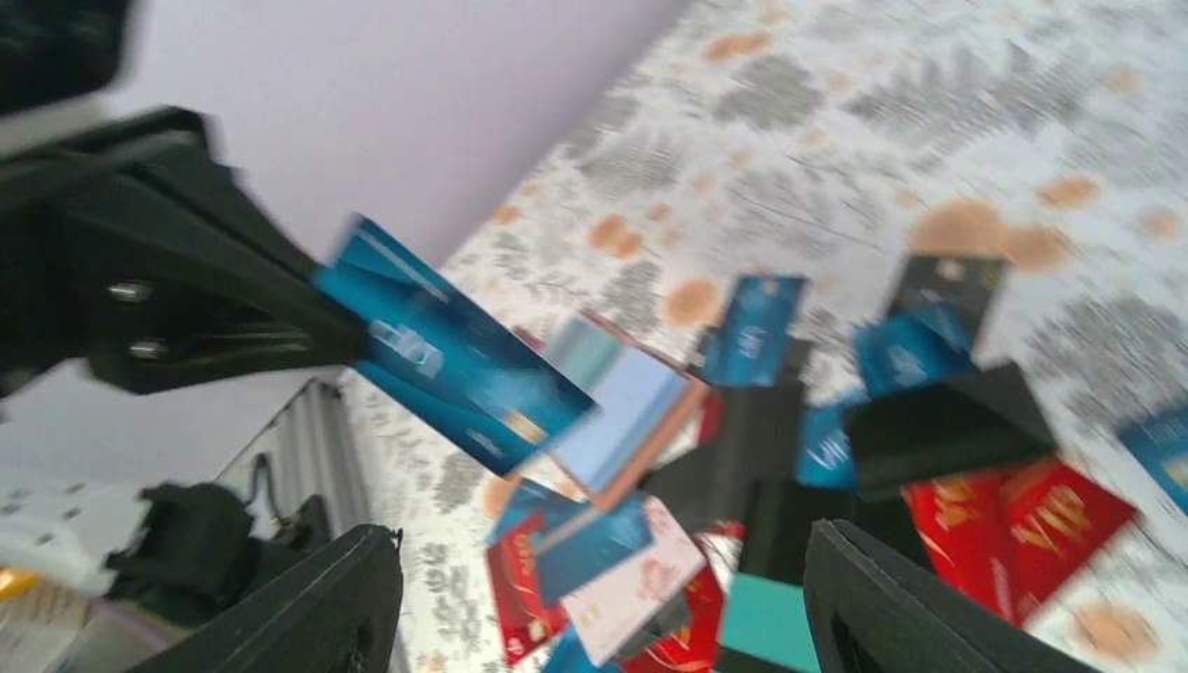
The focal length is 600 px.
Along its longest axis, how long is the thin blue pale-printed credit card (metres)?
Around 0.083 m long.
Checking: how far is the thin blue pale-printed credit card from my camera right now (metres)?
That's 0.176 m.
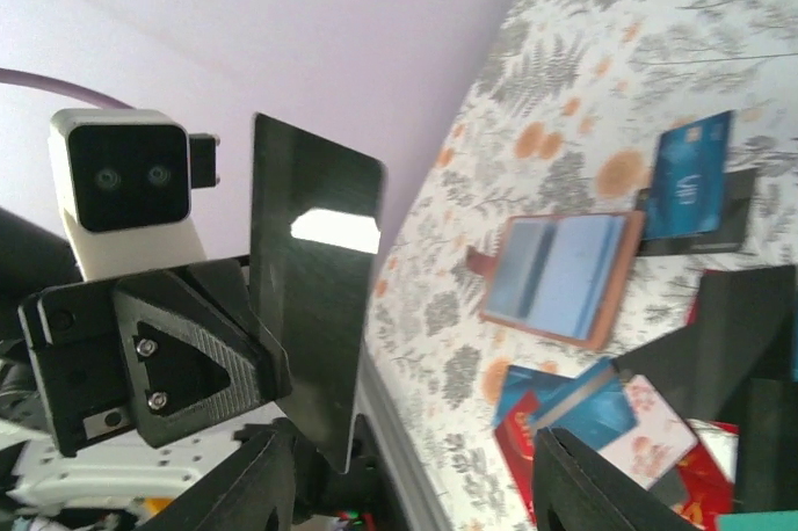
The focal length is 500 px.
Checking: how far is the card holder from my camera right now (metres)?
That's 0.392 m.
